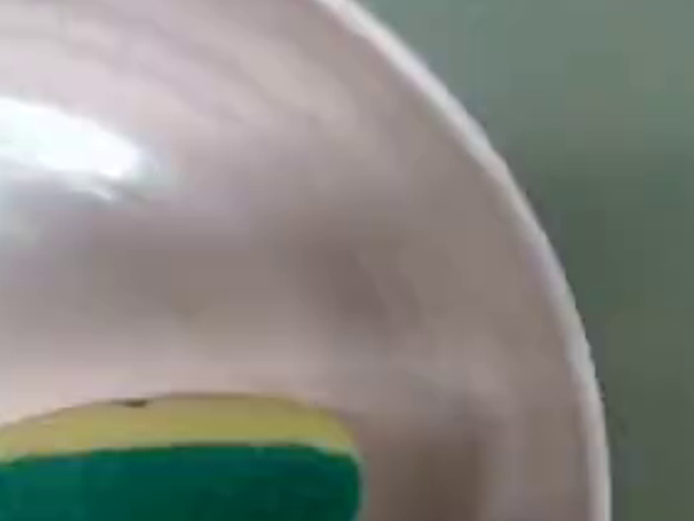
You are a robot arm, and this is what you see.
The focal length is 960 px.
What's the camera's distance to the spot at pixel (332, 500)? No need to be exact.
The spot at pixel (332, 500) lies at roughly 0.12 m from the camera.

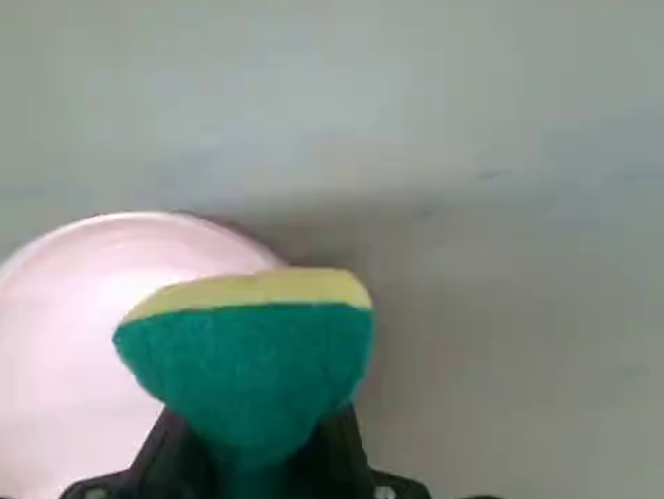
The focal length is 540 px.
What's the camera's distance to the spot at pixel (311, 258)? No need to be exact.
The spot at pixel (311, 258) lies at roughly 0.29 m from the camera.

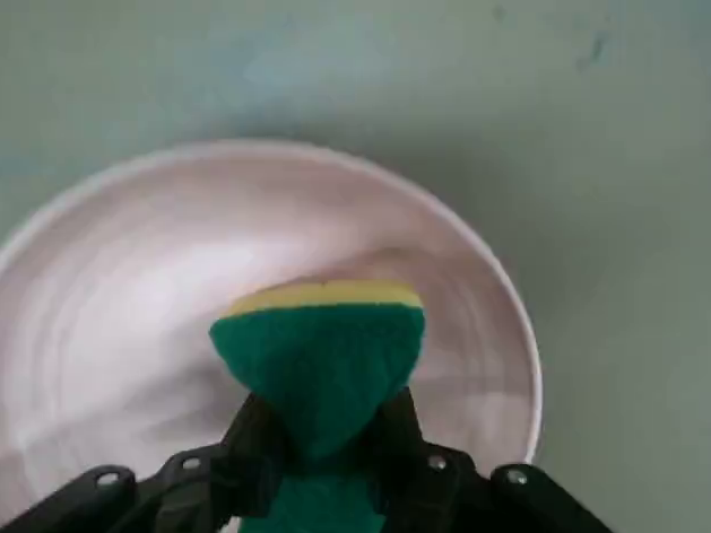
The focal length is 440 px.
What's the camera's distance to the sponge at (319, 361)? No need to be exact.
The sponge at (319, 361) lies at roughly 0.12 m from the camera.

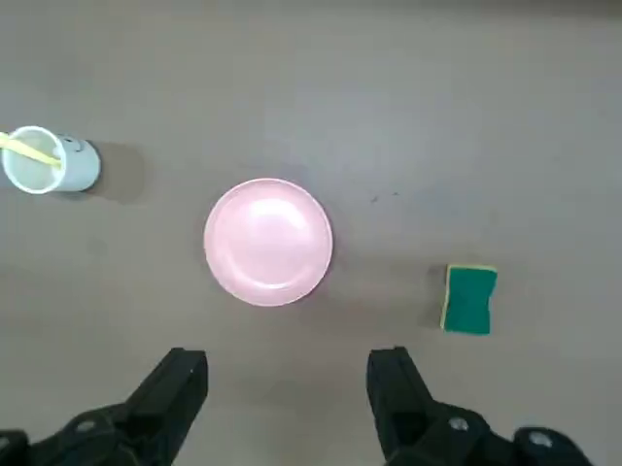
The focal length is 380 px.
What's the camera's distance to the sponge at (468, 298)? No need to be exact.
The sponge at (468, 298) lies at roughly 0.55 m from the camera.

